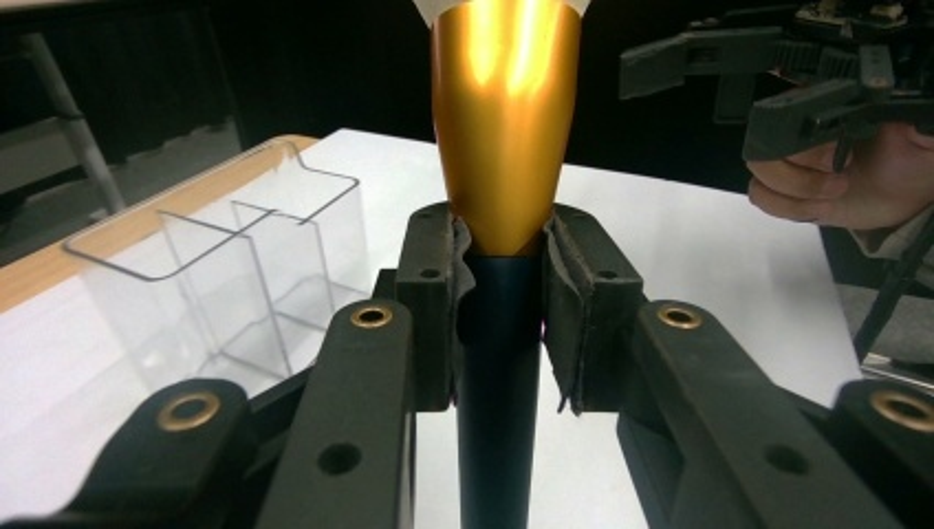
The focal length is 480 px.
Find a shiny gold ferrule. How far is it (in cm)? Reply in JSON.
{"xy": [503, 42], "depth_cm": 7.6}
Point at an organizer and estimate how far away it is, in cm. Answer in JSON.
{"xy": [225, 270], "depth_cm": 19.8}
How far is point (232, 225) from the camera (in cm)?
26.7
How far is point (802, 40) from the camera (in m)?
0.233
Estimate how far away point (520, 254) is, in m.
0.089
